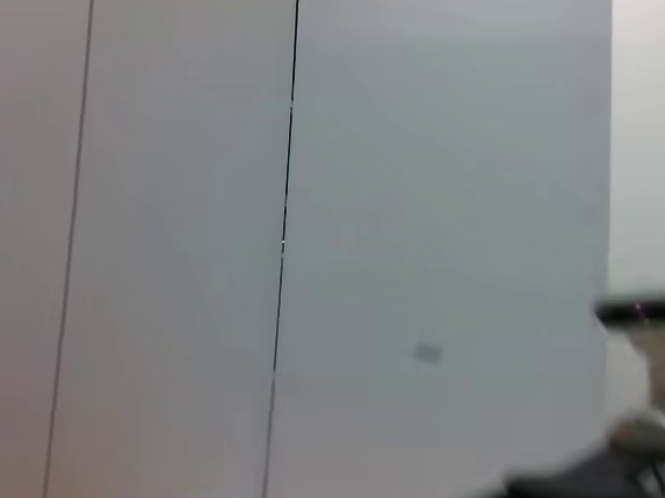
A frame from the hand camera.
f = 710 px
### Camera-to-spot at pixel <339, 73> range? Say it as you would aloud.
ninety-three centimetres

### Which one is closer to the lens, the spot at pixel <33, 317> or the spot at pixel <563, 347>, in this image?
the spot at pixel <33, 317>

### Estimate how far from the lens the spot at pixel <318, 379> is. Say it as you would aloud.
eighty-nine centimetres

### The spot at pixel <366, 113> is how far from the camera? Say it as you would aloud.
ninety-two centimetres

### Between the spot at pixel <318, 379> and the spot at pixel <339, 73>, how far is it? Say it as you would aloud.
forty centimetres

